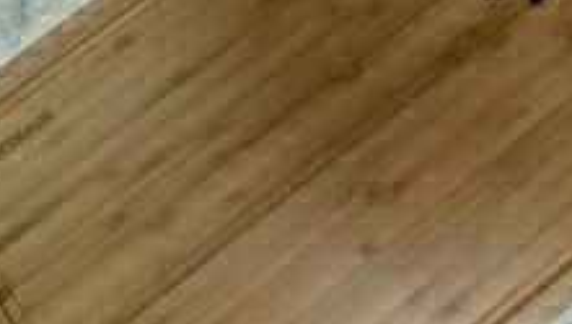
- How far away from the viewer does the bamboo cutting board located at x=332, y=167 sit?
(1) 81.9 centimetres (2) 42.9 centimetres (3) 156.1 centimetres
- 2
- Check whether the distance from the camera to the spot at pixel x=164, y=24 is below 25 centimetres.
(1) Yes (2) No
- 2
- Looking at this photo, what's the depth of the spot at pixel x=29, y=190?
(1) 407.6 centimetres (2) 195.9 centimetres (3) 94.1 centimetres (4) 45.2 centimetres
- 4
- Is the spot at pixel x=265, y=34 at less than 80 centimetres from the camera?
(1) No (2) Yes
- 2
